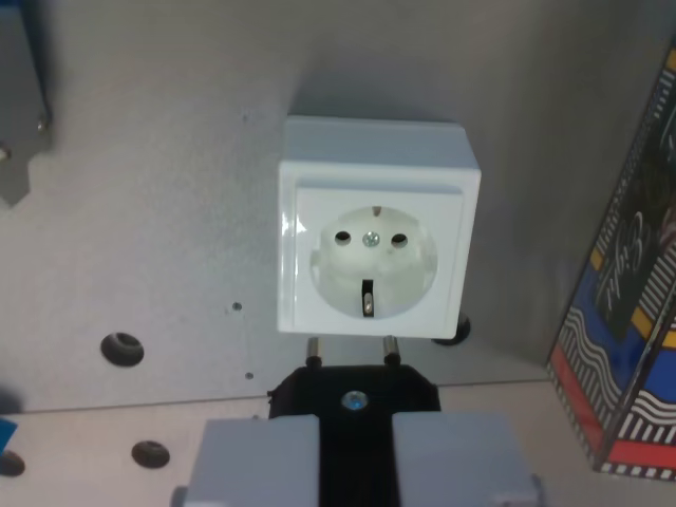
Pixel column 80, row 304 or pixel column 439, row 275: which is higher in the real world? Pixel column 439, row 275 is higher.
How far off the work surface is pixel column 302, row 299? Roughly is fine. It's 50 millimeters up.
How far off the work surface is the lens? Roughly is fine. The camera is at 226 millimeters.
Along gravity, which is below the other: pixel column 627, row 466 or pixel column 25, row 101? Pixel column 25, row 101 is lower.
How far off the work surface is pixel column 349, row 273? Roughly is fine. It's 34 millimeters up.
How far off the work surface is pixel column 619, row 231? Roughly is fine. Its height is 17 millimeters.
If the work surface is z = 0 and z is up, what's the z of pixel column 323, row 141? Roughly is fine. It's 27 millimeters up.
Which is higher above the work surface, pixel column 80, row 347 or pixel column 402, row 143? Pixel column 402, row 143 is higher.
